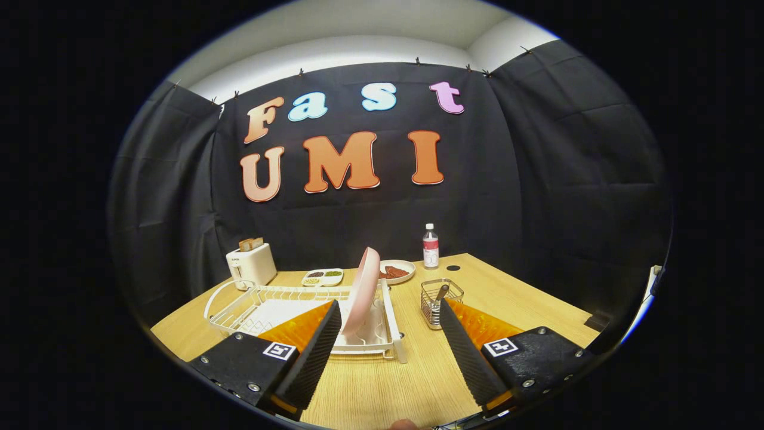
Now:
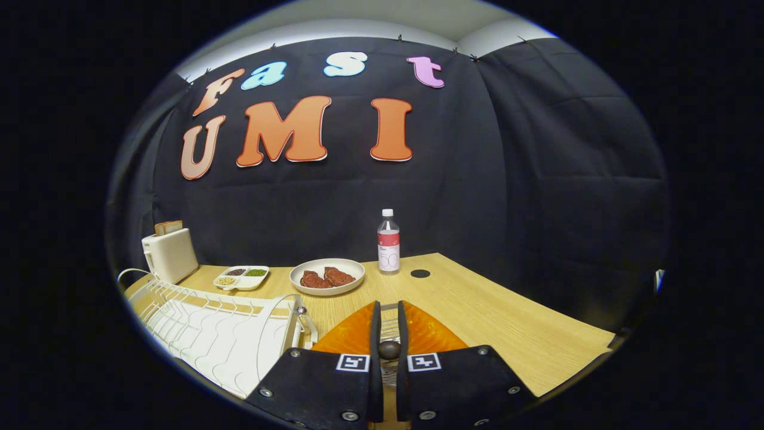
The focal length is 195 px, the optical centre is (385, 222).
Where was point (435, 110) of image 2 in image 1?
[459, 135]
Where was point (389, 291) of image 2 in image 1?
[432, 280]
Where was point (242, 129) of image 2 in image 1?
[303, 160]
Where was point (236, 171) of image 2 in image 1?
[304, 196]
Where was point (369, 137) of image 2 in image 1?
[409, 165]
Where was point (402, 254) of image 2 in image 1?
[440, 255]
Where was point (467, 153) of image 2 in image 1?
[487, 171]
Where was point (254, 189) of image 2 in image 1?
[322, 209]
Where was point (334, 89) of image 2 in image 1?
[375, 123]
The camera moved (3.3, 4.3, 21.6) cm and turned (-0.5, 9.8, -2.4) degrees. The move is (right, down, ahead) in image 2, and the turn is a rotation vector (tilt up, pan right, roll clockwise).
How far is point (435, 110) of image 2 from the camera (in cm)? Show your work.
Match in image 1: (459, 135)
Lens distortion: too large to triangulate
Estimated depth ≈ 65.0 cm
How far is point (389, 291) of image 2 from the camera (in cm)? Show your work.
Match in image 1: (432, 280)
Lens distortion: too large to triangulate
Estimated depth ≈ 38.2 cm
